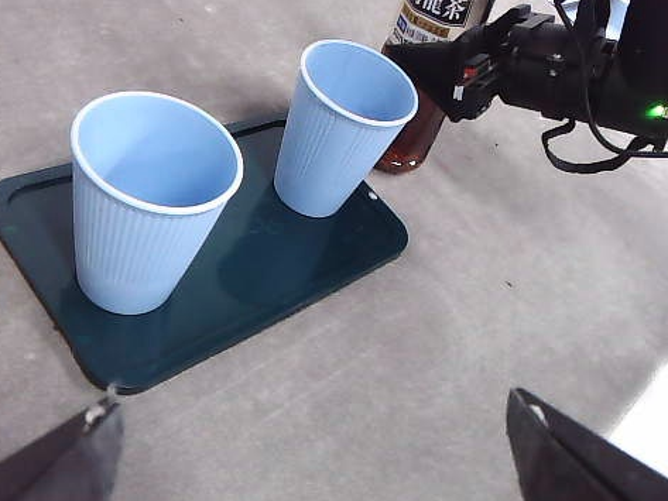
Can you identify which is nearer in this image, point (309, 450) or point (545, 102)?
point (309, 450)

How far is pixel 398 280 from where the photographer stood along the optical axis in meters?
0.485

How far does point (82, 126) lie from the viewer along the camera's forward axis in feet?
0.989

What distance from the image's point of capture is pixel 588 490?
0.300 feet

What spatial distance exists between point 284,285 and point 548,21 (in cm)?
25.6

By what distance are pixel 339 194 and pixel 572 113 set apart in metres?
0.168

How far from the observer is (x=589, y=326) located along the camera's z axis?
1.769 ft

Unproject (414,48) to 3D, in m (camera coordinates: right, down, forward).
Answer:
(0.060, -0.150, 0.482)

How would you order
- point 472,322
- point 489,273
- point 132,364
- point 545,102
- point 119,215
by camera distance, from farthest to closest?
point 489,273 > point 472,322 > point 545,102 > point 132,364 > point 119,215

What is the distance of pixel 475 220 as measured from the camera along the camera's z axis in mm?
569

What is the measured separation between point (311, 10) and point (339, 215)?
29.1 centimetres

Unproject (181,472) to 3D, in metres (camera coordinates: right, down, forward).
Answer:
(-0.080, 0.116, 0.334)

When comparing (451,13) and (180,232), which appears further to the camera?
(451,13)

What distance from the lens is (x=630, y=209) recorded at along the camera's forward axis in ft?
2.241

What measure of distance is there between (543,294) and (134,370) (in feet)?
1.126

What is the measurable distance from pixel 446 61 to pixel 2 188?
312 mm

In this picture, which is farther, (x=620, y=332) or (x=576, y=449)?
(x=620, y=332)

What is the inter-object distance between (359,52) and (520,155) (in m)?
0.278

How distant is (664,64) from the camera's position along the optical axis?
38.6cm

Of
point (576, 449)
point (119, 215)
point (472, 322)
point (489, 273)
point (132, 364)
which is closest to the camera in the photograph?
point (576, 449)

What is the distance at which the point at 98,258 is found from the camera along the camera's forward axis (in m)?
0.332

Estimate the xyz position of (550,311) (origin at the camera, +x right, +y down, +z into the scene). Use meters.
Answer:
(0.177, 0.050, 0.532)

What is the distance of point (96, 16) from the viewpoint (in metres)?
0.536
